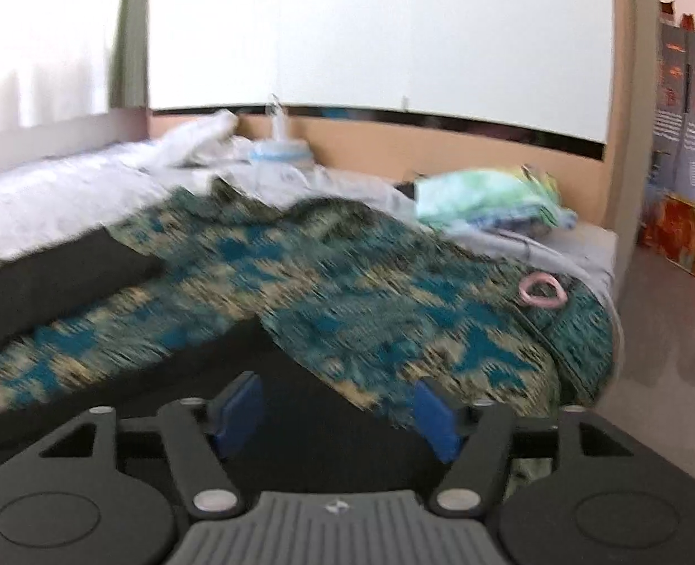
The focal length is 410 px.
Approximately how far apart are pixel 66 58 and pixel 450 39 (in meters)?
1.433

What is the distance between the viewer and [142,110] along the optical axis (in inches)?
56.95

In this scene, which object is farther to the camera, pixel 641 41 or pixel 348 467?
pixel 641 41

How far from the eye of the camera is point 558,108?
1.906 ft

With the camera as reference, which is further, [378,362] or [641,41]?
[641,41]

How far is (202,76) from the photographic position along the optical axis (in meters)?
1.114

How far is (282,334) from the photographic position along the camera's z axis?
0.978ft

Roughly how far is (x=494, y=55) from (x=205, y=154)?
0.663m

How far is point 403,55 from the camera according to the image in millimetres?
718

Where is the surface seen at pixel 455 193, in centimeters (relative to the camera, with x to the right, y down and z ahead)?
(14.2, -11.7, 52.9)

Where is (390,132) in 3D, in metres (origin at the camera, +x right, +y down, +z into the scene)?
(0.085, -0.296, 0.787)

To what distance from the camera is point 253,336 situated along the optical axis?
0.294 meters

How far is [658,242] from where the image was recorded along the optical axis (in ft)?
6.551

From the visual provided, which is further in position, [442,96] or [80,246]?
[442,96]

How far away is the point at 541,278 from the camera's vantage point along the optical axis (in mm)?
374

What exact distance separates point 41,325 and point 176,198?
31.3 cm

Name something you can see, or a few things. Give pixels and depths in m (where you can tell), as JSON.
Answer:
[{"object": "blanket", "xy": [372, 304], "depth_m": 0.332}, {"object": "pink ring", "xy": [541, 290]}]

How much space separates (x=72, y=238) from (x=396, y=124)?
2.024 ft
